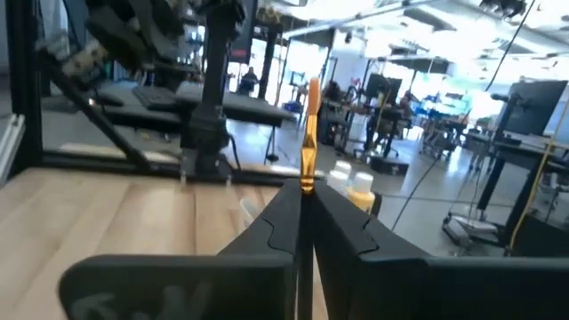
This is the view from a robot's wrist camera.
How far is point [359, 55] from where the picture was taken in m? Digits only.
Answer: 5.23
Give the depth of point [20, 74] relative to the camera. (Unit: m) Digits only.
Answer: 0.54
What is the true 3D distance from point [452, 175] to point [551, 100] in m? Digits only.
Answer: 3.07
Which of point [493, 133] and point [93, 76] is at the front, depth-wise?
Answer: point [93, 76]
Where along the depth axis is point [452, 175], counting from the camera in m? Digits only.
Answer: 5.05
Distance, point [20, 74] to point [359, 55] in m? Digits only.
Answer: 5.37
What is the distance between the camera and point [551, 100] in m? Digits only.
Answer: 2.22
